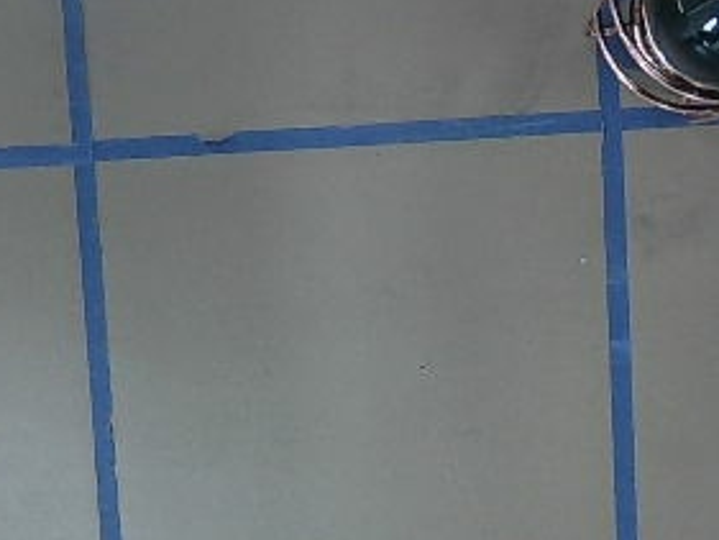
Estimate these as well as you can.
Query: Guess how far the surface at (34, 149) is from the lens. Measure in centimetres. Tell me briefly.
Result: The surface at (34, 149) sits 56.8cm from the camera.
Query: Guess how far the surface at (108, 16) is from the lens. Measure in centimetres. Tell me briefly.
Result: The surface at (108, 16) sits 55.8cm from the camera.
Query: Guess how far the surface at (620, 346) is from the lens. Measure in centimetres. Tell me briefly.
Result: The surface at (620, 346) sits 54.1cm from the camera.
Query: Guess how far the surface at (34, 418) is from the lens. Measure in centimetres. Tell me briefly.
Result: The surface at (34, 418) sits 57.8cm from the camera.
Query: Guess how far the surface at (303, 310) is from the lens. Measure in centimetres. Tell me briefly.
Result: The surface at (303, 310) sits 55.8cm from the camera.
Query: Guess how far the surface at (582, 182) is from the lens. Measure in centimetres. Tell me briefly.
Result: The surface at (582, 182) sits 53.7cm from the camera.
Query: how far is the surface at (620, 346) from the surface at (582, 182) in real life
Measure in centimetres. Tell me briefly.
Result: Between the surface at (582, 182) and the surface at (620, 346), the distance is 7.8cm.
